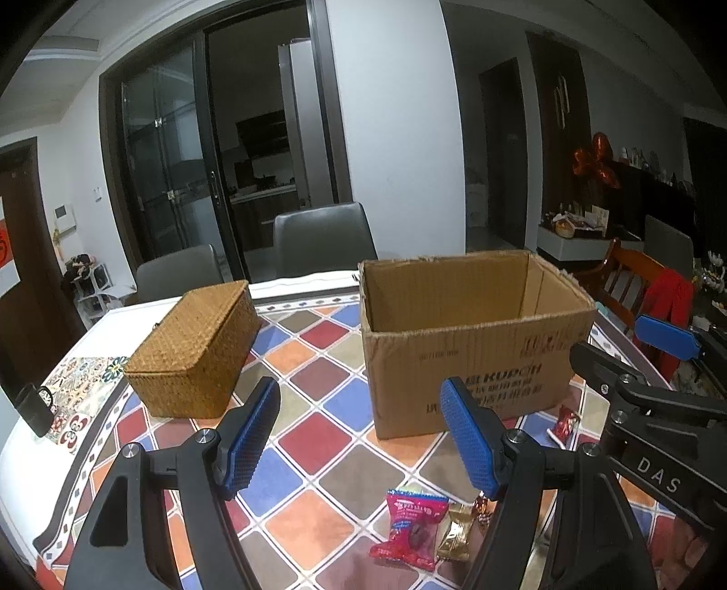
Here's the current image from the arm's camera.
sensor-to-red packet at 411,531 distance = 17.1cm.
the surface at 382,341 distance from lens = 21.1cm.
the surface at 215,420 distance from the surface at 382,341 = 27.9cm.
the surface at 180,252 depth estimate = 79.4cm.
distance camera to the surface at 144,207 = 135.3cm.
